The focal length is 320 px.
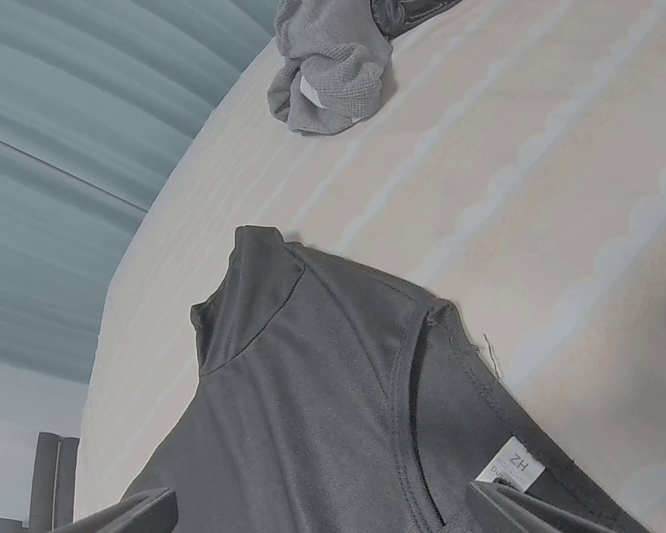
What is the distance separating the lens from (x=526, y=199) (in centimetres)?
16.6

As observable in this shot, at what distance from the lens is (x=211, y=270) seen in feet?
1.372

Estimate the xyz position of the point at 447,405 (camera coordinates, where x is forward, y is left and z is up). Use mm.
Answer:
(142, -57, -66)

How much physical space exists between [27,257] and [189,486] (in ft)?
6.237

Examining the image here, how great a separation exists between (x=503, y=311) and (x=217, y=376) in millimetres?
254

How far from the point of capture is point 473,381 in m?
0.139

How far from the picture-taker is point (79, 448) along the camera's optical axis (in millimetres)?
705

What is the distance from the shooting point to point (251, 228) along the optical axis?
321 millimetres

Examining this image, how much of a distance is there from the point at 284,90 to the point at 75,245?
1629 mm

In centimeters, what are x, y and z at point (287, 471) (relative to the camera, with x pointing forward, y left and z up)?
(17.9, 2.9, -13.2)

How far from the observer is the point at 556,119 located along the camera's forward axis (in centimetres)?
17.2

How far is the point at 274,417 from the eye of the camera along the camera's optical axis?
20.9 cm

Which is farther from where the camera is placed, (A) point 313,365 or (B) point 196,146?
(B) point 196,146

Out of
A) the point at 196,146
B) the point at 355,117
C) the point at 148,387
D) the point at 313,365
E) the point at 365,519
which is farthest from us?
the point at 196,146

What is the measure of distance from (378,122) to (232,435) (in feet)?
1.015

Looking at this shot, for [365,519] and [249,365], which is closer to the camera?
[365,519]

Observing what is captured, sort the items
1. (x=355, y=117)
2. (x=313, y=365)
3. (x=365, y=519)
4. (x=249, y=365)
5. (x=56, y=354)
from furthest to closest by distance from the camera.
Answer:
1. (x=56, y=354)
2. (x=355, y=117)
3. (x=249, y=365)
4. (x=313, y=365)
5. (x=365, y=519)

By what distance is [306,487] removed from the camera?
0.165 meters

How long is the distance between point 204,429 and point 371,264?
220 millimetres

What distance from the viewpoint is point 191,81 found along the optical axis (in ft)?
3.970

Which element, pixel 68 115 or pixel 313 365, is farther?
pixel 68 115

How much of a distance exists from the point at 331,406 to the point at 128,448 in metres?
0.450

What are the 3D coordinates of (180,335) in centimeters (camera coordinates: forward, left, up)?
(40.9, 21.3, -9.1)
